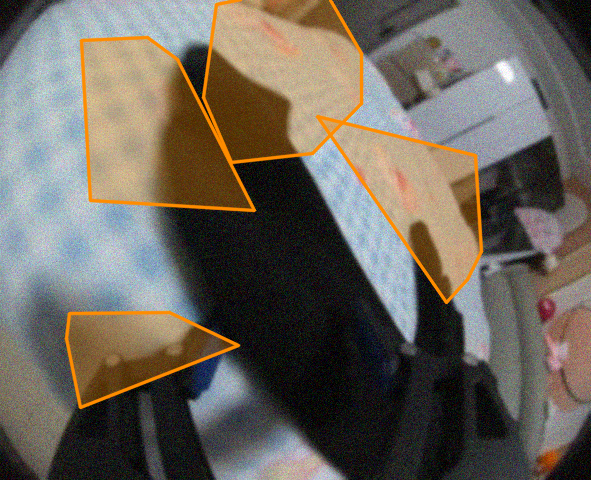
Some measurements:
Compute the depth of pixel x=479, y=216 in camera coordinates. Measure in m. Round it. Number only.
1.7
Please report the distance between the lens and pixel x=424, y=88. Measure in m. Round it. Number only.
1.3
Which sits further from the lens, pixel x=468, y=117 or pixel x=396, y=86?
pixel x=396, y=86
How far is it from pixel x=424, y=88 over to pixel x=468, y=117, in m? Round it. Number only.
0.4
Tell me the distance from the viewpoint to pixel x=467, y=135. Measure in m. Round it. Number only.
1.3
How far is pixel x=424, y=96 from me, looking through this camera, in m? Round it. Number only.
1.4
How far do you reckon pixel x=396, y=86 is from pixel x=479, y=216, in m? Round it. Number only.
1.4
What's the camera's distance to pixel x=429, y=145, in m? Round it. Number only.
1.6
